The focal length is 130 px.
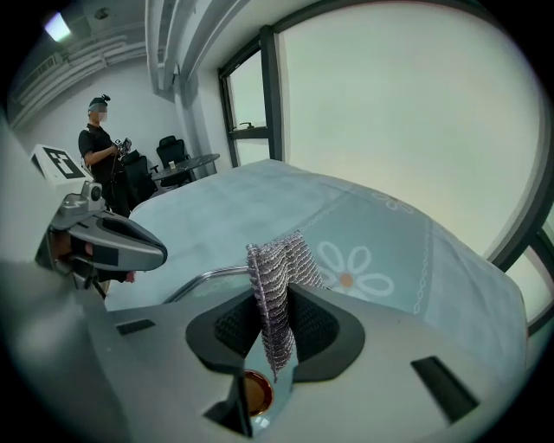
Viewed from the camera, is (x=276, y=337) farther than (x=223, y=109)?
No

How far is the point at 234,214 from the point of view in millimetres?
332

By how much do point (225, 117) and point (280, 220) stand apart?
186.0cm

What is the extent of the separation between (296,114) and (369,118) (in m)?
0.54

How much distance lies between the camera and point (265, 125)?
1092 mm

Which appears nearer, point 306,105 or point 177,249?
point 177,249

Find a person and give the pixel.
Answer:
(98, 143)

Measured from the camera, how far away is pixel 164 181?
1.56 m

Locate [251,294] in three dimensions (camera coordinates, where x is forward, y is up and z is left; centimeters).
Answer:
(8.3, -5.2, 1.7)

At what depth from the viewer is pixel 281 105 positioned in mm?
844

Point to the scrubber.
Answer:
[279,269]

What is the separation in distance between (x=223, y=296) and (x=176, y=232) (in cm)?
30.4

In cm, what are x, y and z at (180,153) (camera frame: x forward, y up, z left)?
(186.6, 117.6, 169.9)

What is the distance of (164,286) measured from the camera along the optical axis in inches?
6.83

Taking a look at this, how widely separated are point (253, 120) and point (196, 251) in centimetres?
146.8

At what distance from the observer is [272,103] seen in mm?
808

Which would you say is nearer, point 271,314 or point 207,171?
point 271,314

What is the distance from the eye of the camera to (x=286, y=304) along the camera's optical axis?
0.307 ft

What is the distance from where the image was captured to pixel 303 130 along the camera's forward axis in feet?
2.80
